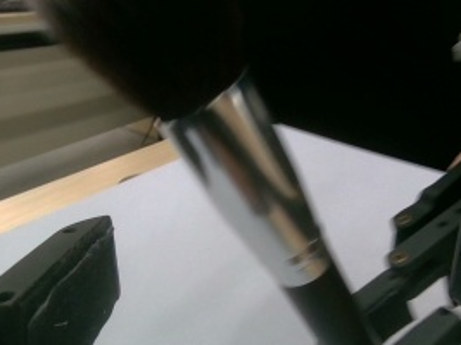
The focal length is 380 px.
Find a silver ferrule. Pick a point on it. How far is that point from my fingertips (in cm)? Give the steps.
Where the fingertips would meet: at (277, 231), depth: about 11.4 cm
Silver ferrule: at (223, 137), depth: about 5.8 cm
Ahead = object depth - fingertip depth = 5.8 - 11.4 = -5.6 cm
Right of the fingertips: about -1.3 cm
Down from the fingertips: about -1.8 cm
Distance = sqrt(ahead^2 + right^2 + down^2) = sqrt((-5.6)^2 + (-1.3)^2 + (-1.8)^2) = 6.0 cm
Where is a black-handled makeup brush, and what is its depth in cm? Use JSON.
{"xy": [142, 54], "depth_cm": 4.7}
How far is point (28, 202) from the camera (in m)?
0.433
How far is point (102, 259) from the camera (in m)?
0.099
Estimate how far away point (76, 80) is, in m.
1.487
